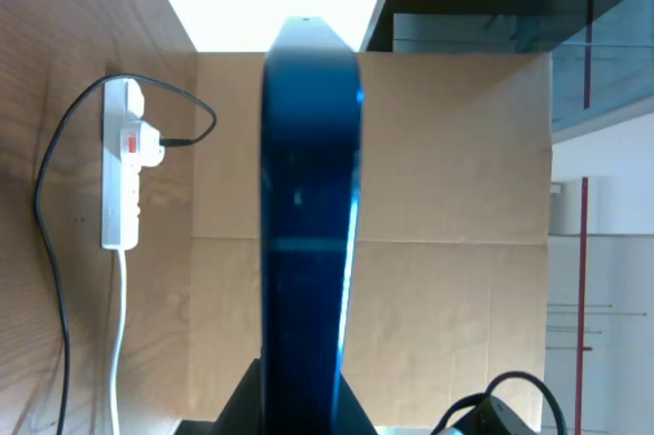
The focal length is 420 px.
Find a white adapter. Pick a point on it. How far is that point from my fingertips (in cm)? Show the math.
Where the fingertips would meet: at (292, 382), depth ≈ 9.5 cm
White adapter: at (134, 150), depth ≈ 47.2 cm
Forward = object depth - fingertip depth = 47.2 - 9.5 = 37.7 cm
Right of the fingertips ≈ -18.3 cm
Down from the fingertips ≈ -12.7 cm
Total distance = sqrt(forward^2 + right^2 + down^2) = sqrt(37.7^2 + (-18.3)^2 + (-12.7)^2) = 43.8 cm
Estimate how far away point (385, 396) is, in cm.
91.9
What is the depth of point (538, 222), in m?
0.882
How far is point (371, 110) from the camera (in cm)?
90.1
